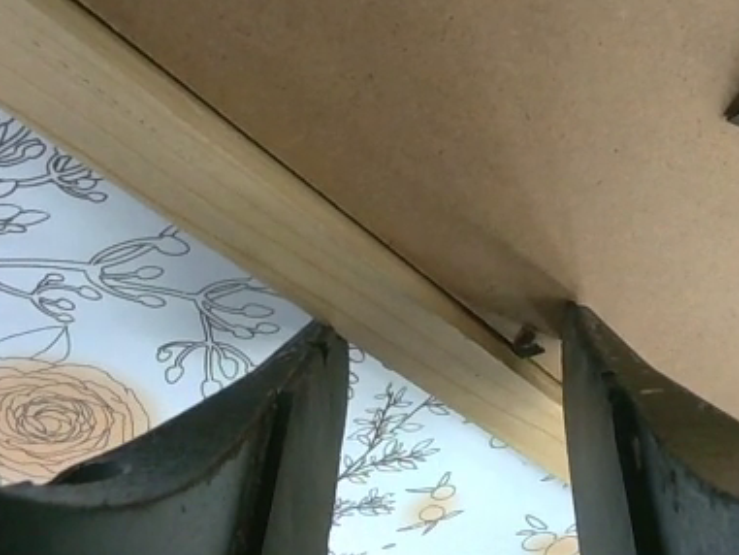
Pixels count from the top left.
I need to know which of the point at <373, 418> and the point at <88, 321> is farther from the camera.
I'd go with the point at <373, 418>.
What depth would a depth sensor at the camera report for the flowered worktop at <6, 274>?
Approximately 0.141 m.
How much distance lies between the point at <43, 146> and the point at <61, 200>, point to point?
Approximately 0.010 m.
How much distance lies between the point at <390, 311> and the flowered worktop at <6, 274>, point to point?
Approximately 0.067 m.
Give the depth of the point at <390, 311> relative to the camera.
I'd say 0.139 m.
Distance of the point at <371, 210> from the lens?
Looks like 0.129 m.
